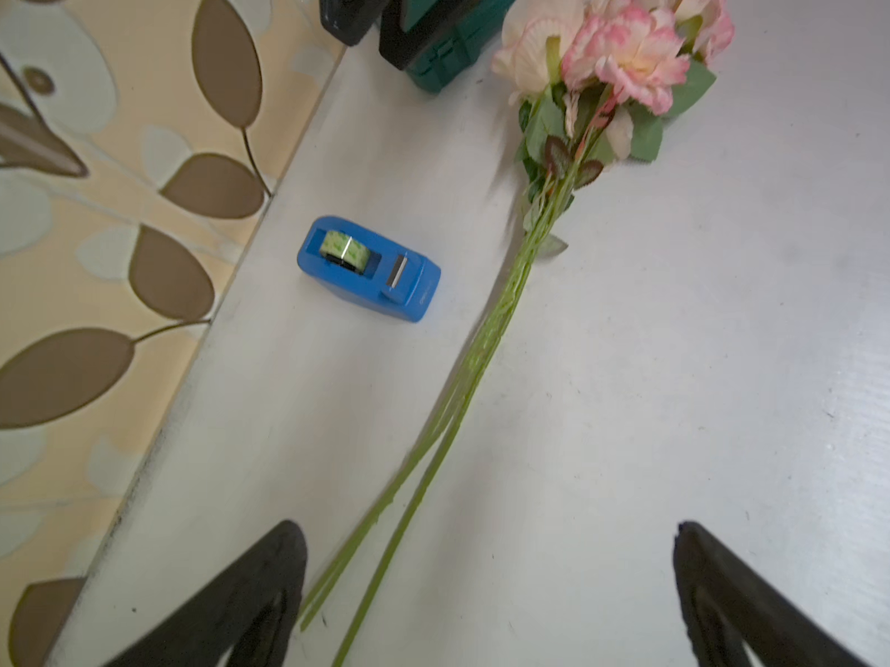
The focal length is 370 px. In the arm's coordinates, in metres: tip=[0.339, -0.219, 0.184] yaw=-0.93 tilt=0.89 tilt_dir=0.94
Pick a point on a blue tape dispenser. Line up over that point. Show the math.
Blue tape dispenser: pixel (375, 274)
Going straight down, the gripper lands at: (578, 509)
Error right in the image ≈ -0.145 m
Error up in the image ≈ 0.168 m
Image right, in the arm's axes = (cos(yaw), sin(yaw)) = (cos(-0.93), sin(-0.93)) = (0.598, -0.802)
Image up, in the arm's axes = (-sin(yaw), cos(yaw)) = (0.802, 0.598)
Move = error right · image right + error up · image up = -0.145 · (0.598, -0.802) + 0.168 · (0.802, 0.598) = (0.048, 0.217) m
Goal = tip + move = (0.339, -0.219) + (0.048, 0.217) = (0.387, -0.002) m
Distance to move = √(0.048² + 0.217²) = 0.222 m
Already lined up (within 0.02 m)? 0.222 ≥ 0.02, so no
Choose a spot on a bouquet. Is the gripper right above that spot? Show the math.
Bouquet: pixel (604, 63)
Going straight down, the gripper lands at: (578, 509)
Error right in the image ≈ 0.050 m
Error up in the image ≈ 0.239 m
Image right, in the arm's axes = (cos(yaw), sin(yaw)) = (cos(-0.93), sin(-0.93)) = (0.598, -0.802)
Image up, in the arm's axes = (-sin(yaw), cos(yaw)) = (0.802, 0.598)
Move = error right · image right + error up · image up = 0.050 · (0.598, -0.802) + 0.239 · (0.802, 0.598) = (0.222, 0.103) m
Goal = tip + move = (0.339, -0.219) + (0.222, 0.103) = (0.561, -0.116) m
Distance to move = √(0.222² + 0.103²) = 0.245 m
Lined up (within 0.02 m)? 0.245 ≥ 0.02, so no
